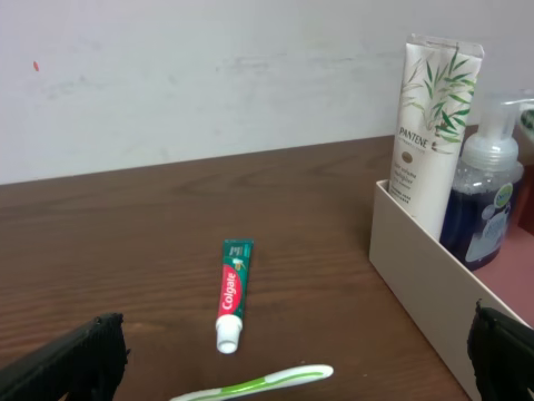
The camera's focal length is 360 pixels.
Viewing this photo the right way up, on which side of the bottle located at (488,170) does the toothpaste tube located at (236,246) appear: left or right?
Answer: Left.
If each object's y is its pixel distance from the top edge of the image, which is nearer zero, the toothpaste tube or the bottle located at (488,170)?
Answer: The bottle.
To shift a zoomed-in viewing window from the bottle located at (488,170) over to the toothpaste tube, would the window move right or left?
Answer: Left.
